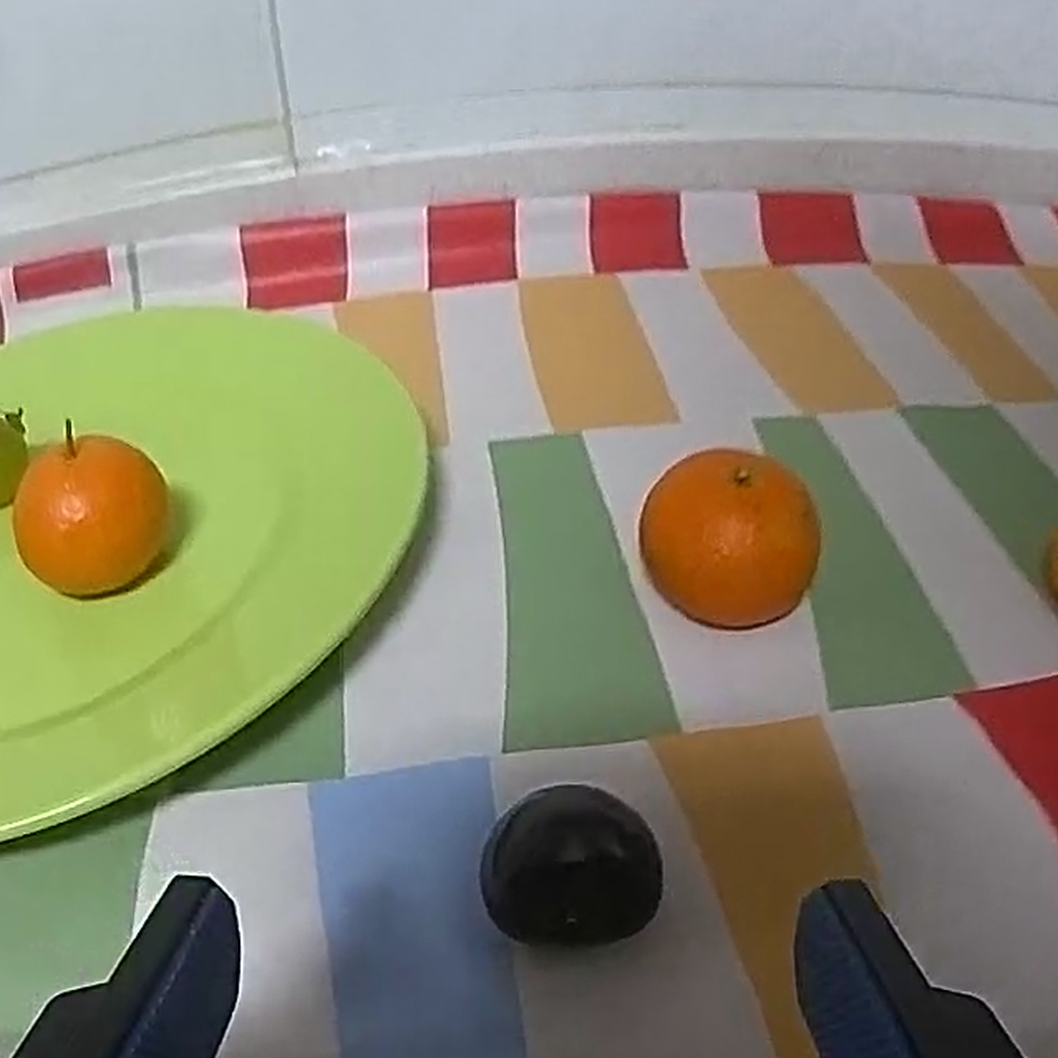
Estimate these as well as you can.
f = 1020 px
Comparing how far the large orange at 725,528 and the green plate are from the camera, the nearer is the large orange.
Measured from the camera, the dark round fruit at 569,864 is 16 cm away.
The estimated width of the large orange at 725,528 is 4 cm.
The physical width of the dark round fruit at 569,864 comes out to 3 cm.
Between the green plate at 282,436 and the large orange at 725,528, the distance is 13 cm.
